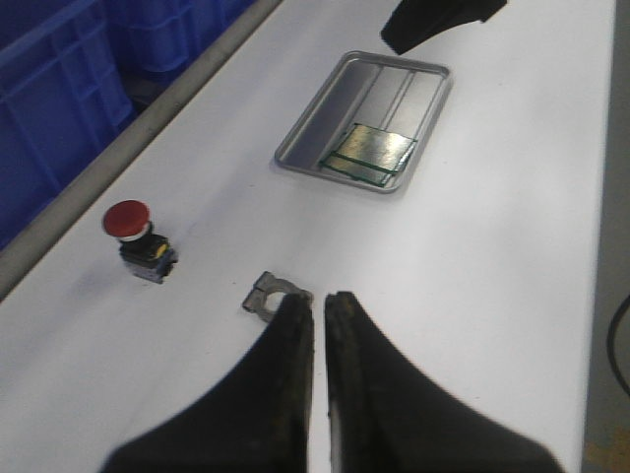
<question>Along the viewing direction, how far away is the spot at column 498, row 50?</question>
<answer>65.1 cm</answer>
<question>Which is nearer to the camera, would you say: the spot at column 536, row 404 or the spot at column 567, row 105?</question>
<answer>the spot at column 536, row 404</answer>
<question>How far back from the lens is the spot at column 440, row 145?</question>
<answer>53.9 cm</answer>
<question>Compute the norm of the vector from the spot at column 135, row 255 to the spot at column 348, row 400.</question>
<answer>37.9 cm</answer>
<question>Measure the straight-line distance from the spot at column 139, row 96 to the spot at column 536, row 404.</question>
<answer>52.2 cm</answer>
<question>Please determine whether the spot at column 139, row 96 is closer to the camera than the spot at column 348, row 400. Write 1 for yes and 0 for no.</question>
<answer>0</answer>
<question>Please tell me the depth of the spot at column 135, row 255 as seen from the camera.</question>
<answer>42.2 cm</answer>
